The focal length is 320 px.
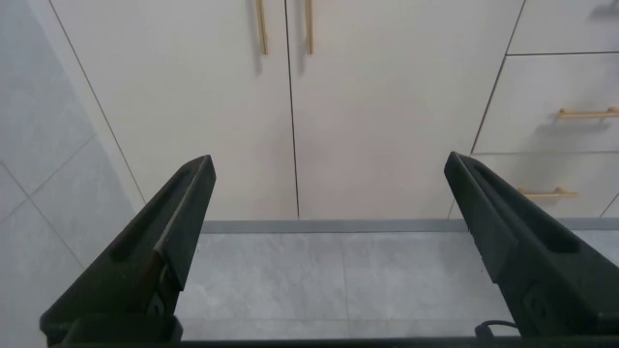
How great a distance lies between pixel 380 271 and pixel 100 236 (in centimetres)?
69.2

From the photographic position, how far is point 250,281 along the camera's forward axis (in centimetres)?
84.6

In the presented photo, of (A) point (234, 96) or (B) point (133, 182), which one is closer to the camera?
(A) point (234, 96)

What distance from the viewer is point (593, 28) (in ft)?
1.822

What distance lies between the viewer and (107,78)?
0.597 metres

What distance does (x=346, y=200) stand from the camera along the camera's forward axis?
819mm

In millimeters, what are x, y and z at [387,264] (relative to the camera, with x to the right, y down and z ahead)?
(226, 246, 879)

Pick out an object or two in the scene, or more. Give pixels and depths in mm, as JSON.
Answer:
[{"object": "cabinet doors", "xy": [290, 98], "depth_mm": 632}]

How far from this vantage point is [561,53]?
58.3 centimetres

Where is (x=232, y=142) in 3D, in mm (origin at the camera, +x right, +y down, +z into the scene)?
(-163, -75, 697)

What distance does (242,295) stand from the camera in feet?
2.680

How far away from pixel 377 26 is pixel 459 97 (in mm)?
230

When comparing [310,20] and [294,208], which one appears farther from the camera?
[294,208]

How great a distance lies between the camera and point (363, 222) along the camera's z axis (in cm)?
94.0

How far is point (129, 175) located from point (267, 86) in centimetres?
41.1

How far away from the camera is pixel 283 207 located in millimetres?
834

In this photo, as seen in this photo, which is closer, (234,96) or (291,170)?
(234,96)

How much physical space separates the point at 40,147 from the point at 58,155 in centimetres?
3.8
